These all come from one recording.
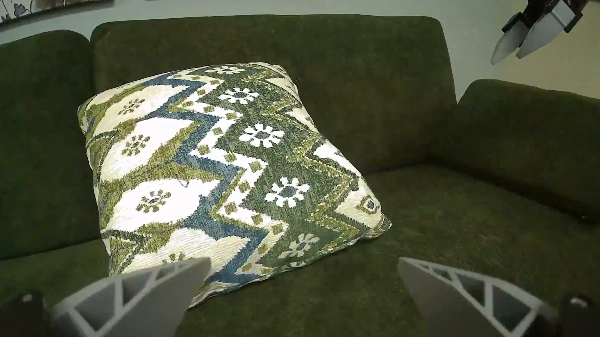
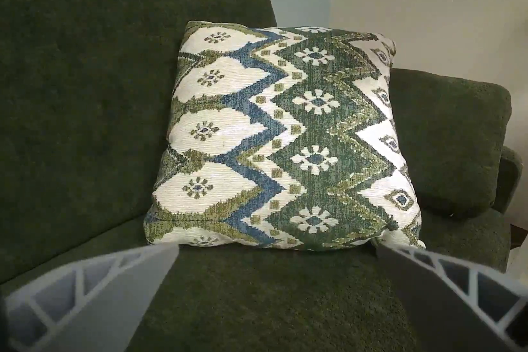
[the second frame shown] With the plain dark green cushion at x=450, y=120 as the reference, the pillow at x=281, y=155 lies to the left in the picture.
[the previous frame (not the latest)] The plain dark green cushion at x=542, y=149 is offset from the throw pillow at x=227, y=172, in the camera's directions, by 0.606 m to the right, 0.058 m up and 0.206 m forward.
